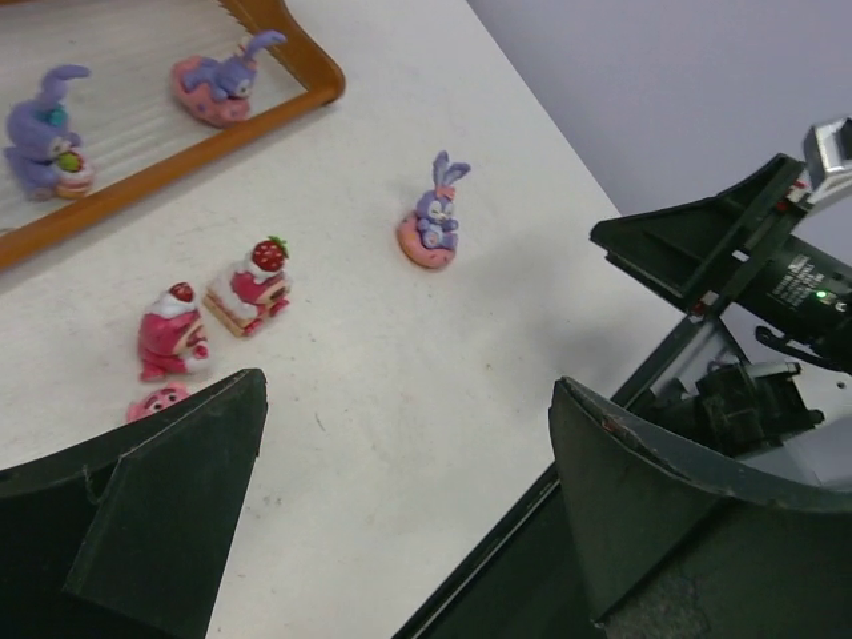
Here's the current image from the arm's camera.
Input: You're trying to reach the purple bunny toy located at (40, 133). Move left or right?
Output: Pretty sure it's left.
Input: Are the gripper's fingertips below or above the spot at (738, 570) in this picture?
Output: In the picture, the gripper's fingertips are above the spot at (738, 570).
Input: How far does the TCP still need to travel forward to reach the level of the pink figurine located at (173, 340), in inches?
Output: Something like 3.9 in.
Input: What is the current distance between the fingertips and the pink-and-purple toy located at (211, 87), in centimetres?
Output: My estimate: 36.3 cm.
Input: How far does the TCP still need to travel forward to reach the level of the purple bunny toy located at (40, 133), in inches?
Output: Close to 7.4 in.
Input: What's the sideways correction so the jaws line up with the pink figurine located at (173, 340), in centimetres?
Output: Looks like 13.9 cm left.
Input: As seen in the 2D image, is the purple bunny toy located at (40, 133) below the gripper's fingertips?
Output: No.
